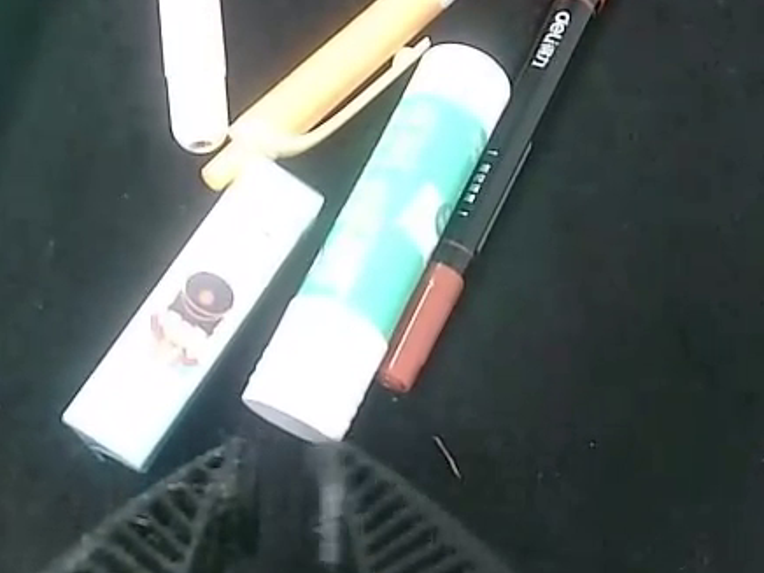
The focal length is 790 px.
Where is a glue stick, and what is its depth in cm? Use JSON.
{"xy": [316, 367], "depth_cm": 14.5}
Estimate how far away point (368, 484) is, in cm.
12.1
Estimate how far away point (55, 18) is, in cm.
16.6
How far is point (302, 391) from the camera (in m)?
0.144
